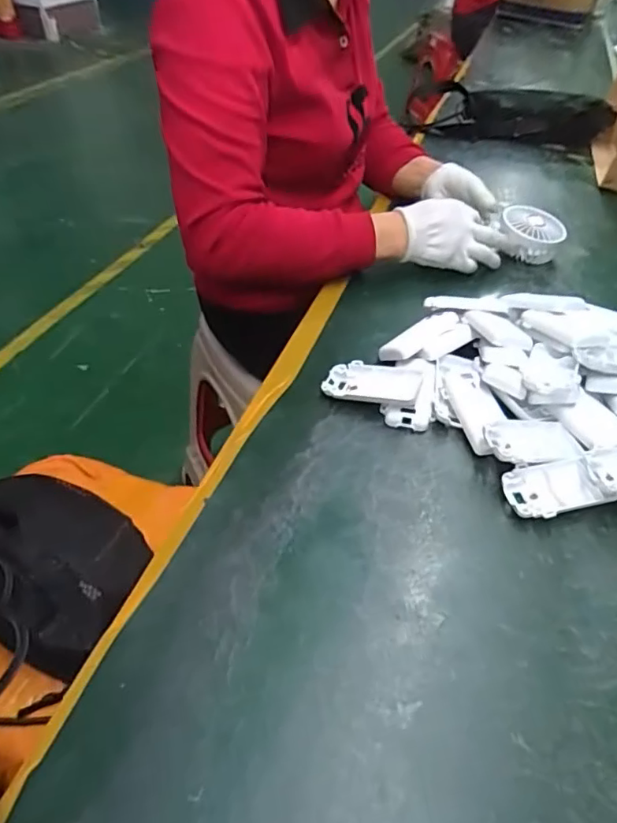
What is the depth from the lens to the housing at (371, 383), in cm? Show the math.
Edges: (323, 379), (419, 390)
True span across the view ≈ 9.4 cm
Span in the image = sqrt((419 - 323)^2 + (390 - 379)^2) = 97 px
Focal length ≈ 550 px
Depth = focal length * true span / span in the image = 550 * 9.4 / 97 = 53.3 cm
